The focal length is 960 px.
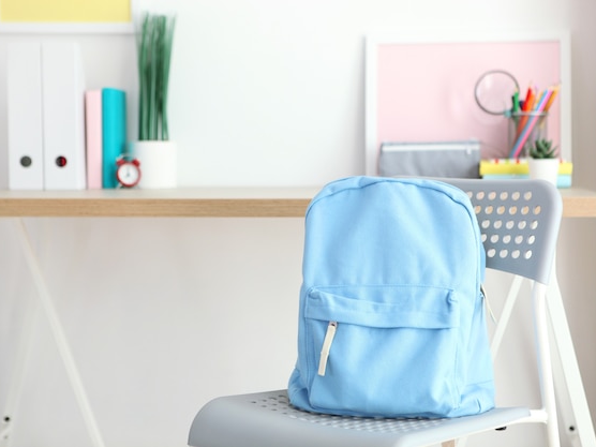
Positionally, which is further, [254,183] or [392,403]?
[254,183]

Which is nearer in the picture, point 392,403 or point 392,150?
point 392,403

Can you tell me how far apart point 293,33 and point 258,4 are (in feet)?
0.36

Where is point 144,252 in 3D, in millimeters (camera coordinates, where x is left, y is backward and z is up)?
(394, -2472, -74)

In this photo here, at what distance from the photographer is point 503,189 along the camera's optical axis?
5.39 ft

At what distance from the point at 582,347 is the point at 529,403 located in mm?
194

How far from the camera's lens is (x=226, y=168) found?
95.2 inches

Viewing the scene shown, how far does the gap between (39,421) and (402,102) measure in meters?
1.25

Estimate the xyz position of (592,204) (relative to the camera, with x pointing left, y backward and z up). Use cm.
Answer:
(-57, -185, 4)

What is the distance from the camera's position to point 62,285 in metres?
2.50

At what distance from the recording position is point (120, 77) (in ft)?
7.97

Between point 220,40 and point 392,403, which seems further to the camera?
point 220,40

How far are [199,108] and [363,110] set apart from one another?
0.41m

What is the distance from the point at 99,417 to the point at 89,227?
0.49 m

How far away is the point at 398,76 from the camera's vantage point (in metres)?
2.33

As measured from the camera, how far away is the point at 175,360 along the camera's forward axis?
248 cm

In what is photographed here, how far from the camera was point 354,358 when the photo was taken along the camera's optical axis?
4.71ft

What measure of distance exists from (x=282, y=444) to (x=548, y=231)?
1.78ft

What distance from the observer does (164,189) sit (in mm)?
2315

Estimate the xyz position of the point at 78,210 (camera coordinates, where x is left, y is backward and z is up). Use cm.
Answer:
(44, -193, 3)

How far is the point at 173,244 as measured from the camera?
247 cm
